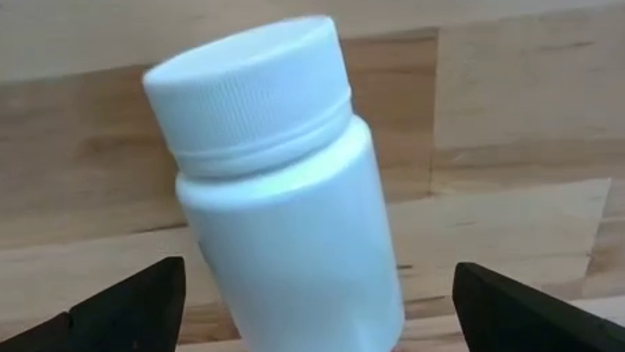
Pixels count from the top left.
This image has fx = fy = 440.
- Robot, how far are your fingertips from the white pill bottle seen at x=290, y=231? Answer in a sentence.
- The gap from the gripper tips to the white pill bottle seen at x=290, y=231 is around 0.038 m.
